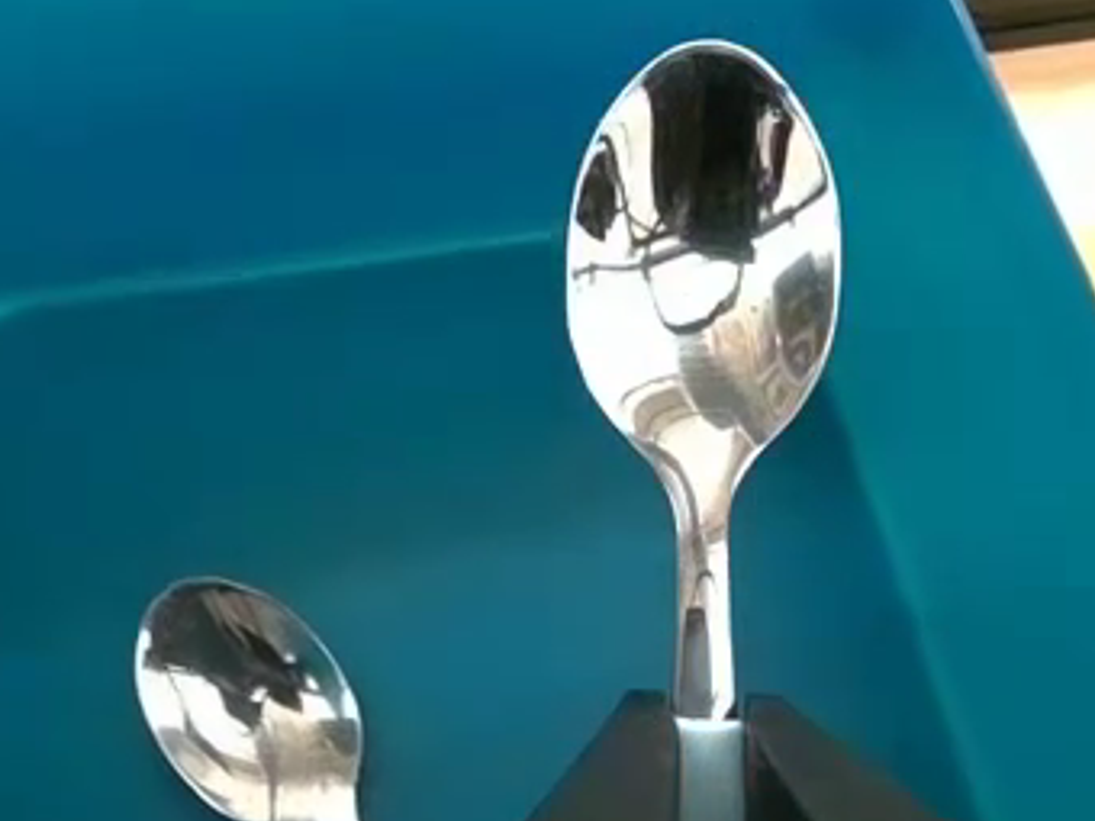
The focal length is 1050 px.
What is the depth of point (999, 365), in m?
0.168
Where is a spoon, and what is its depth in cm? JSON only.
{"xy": [249, 703], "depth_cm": 16.2}
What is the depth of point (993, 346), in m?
0.168
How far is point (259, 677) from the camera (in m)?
0.163
